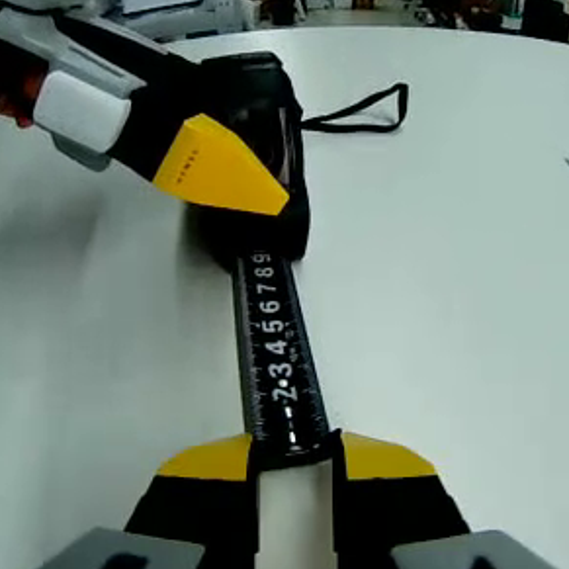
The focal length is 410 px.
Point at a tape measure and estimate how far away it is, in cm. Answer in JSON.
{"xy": [282, 401], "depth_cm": 12.3}
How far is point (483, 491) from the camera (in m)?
0.109
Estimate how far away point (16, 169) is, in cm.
28.6
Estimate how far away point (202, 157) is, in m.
0.143
